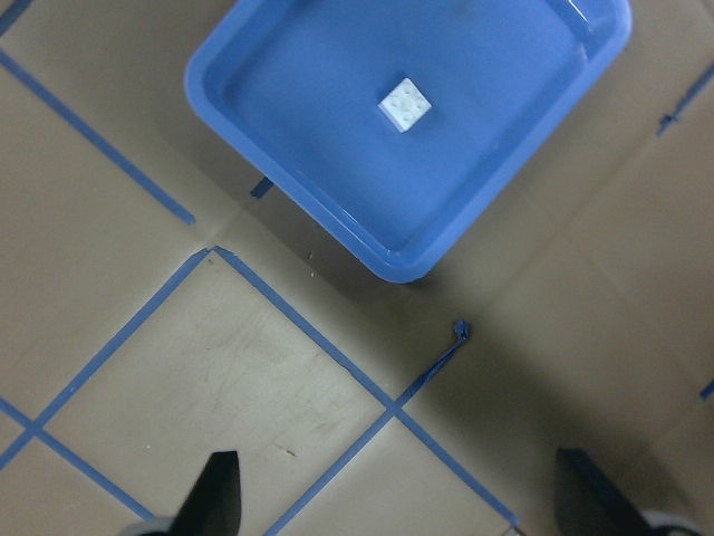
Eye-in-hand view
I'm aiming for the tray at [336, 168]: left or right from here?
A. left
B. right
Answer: A
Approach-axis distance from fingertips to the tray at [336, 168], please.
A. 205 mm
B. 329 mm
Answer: B
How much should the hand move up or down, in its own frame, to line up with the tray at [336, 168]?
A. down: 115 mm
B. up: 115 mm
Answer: B
